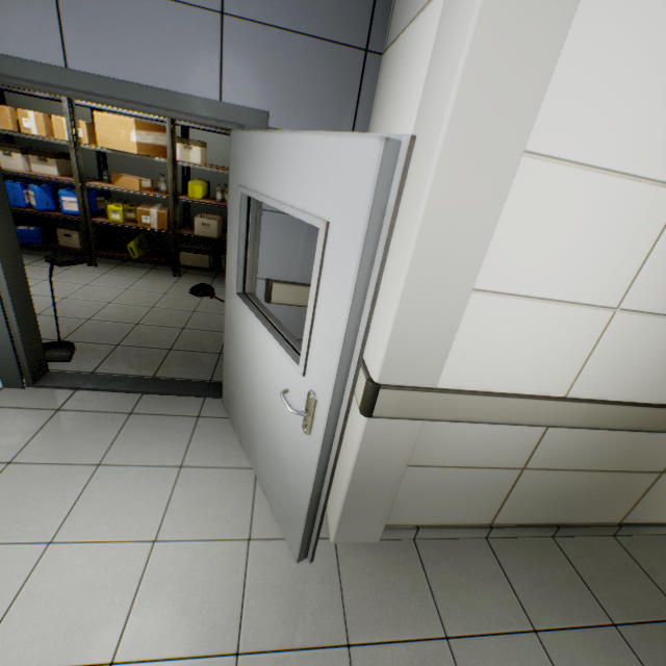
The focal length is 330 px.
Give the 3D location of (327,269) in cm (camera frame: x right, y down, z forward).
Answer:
(-2, -24, 125)

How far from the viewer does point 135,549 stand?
175cm

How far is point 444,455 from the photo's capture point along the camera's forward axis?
1.78 m

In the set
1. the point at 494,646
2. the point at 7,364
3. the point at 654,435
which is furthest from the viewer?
the point at 7,364

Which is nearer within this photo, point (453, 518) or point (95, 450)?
point (453, 518)

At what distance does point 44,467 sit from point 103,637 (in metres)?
1.14

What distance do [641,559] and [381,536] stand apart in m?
1.79

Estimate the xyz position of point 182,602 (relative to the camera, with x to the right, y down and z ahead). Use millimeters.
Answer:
(-718, 1284, 1590)

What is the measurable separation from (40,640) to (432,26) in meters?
2.93

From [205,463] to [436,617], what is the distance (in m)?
1.63

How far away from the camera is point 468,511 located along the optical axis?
2039mm

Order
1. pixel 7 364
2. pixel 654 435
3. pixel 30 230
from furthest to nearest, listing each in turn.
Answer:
pixel 30 230, pixel 7 364, pixel 654 435

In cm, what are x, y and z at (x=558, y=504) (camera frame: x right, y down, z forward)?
(144, 109, 212)

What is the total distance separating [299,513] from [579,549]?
1933 mm

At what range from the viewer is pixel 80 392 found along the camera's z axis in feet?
8.87

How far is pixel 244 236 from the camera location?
2023 millimetres

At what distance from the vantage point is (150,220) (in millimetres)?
4969

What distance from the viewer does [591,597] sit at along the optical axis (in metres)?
1.93

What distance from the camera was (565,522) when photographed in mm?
2230

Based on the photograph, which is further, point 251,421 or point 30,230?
point 30,230

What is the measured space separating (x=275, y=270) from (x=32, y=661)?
2258 millimetres

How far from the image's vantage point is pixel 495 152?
3.59 ft
